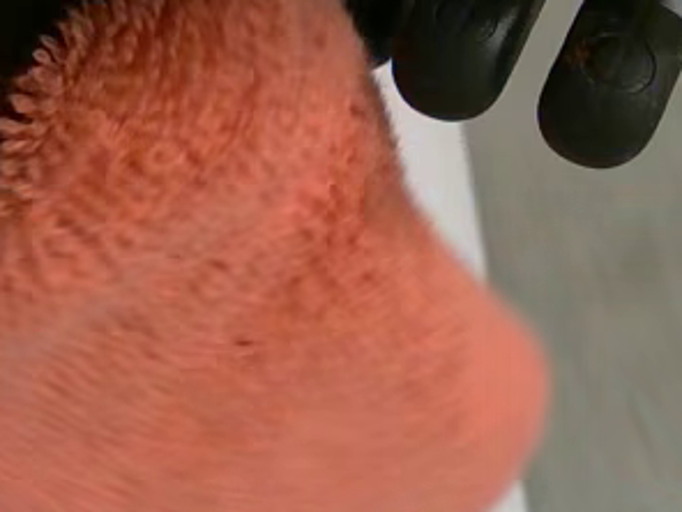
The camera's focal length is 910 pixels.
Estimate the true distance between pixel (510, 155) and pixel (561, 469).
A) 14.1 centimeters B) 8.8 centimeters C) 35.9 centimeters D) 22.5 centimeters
D
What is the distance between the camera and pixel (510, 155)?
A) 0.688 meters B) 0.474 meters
A
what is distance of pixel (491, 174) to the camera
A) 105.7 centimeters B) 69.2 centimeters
B
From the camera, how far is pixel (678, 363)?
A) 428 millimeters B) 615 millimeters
B
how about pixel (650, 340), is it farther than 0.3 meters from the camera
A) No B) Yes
B
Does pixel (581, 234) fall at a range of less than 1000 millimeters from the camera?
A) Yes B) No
A
